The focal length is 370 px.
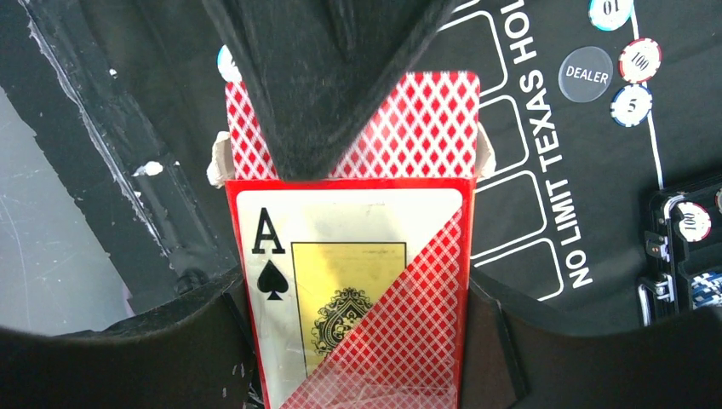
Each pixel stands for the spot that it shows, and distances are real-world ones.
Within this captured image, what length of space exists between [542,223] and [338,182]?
355mm

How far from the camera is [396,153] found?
9.0cm

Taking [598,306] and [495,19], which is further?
[598,306]

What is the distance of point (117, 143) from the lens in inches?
13.65

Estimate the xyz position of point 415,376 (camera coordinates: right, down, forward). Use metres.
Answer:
(0.016, 0.049, 0.107)

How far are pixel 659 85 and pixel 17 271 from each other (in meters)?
0.669

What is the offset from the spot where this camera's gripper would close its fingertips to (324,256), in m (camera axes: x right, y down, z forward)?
(-0.008, -0.006, -0.050)

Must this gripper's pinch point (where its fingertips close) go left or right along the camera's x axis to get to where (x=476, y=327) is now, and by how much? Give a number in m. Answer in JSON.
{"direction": "right", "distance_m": 0.027}

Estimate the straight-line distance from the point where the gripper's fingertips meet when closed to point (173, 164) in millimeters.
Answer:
279

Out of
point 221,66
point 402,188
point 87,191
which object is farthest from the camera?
point 87,191

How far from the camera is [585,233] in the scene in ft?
1.292

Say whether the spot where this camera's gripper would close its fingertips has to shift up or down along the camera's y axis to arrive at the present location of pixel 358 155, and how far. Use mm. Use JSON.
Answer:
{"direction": "up", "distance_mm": 32}

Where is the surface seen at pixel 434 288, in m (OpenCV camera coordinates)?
(0.020, 0.022, 0.100)

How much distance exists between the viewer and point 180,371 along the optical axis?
6.6 centimetres

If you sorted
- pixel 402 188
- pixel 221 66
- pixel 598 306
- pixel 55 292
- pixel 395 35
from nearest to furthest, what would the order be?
pixel 395 35, pixel 402 188, pixel 221 66, pixel 55 292, pixel 598 306

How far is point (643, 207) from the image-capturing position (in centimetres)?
38.6

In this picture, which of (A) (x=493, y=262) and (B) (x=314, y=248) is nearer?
(B) (x=314, y=248)

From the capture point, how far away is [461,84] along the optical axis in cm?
8.5

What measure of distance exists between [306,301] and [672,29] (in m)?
0.434

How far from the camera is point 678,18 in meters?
0.340

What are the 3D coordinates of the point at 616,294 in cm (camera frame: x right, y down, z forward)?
(29.0, 9.8, 41.6)

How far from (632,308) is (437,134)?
18.29 inches

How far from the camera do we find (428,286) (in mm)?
100

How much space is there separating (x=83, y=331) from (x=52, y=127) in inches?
8.44

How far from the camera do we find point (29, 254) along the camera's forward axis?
0.370 meters

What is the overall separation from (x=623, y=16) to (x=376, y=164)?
1.248 ft

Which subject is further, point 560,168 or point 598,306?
point 598,306
